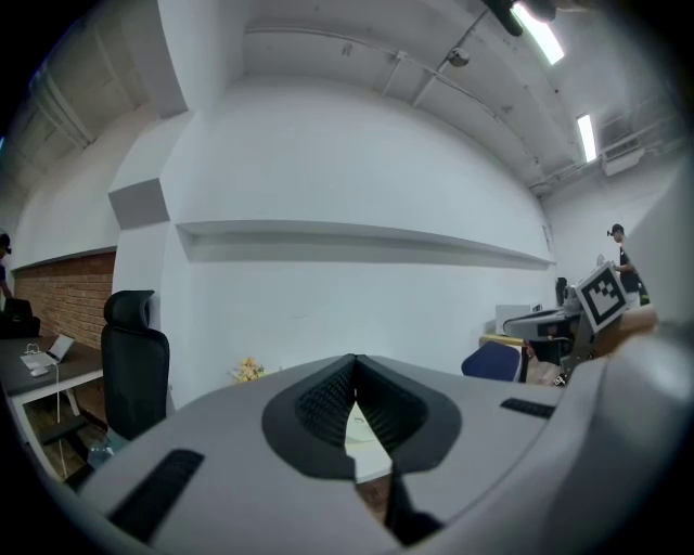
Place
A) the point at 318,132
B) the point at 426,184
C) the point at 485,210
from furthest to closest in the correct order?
the point at 485,210
the point at 426,184
the point at 318,132

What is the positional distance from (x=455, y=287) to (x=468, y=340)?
0.452 meters

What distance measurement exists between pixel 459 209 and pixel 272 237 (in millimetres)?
1238

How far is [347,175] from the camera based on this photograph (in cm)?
77.6

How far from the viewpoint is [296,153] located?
2.347 feet

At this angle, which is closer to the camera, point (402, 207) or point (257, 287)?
point (257, 287)

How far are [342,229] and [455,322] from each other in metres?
1.032

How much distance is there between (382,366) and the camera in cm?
8.9

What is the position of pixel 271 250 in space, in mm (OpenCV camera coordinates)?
(-396, -132, 779)

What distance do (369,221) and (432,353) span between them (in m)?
0.924

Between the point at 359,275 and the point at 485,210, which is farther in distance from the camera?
the point at 485,210

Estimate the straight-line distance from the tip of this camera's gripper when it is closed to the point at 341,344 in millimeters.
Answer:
763

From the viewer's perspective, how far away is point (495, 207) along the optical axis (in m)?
1.211

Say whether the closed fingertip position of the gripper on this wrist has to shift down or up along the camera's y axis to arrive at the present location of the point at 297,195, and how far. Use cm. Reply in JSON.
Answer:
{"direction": "up", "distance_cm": 42.9}

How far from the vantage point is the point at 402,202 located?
2.790ft

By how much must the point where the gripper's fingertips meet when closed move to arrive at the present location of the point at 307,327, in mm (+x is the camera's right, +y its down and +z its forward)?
(-218, 200, 667)

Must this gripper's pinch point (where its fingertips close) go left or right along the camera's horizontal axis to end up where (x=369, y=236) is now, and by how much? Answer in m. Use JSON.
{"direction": "right", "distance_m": 0.105}

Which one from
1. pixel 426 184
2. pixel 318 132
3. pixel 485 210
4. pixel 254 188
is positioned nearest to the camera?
pixel 254 188

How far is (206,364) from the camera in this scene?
60.0 centimetres

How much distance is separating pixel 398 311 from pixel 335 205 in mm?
678

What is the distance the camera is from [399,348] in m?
0.900

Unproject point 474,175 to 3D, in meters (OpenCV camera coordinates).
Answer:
(1.193, -0.978, 1.189)

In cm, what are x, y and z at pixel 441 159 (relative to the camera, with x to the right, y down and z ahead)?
(74.6, -95.2, 105.4)

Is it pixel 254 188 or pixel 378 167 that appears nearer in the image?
pixel 254 188

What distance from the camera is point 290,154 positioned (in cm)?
70.5

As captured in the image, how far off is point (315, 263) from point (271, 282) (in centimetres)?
23.7

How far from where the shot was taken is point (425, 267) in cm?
103.6
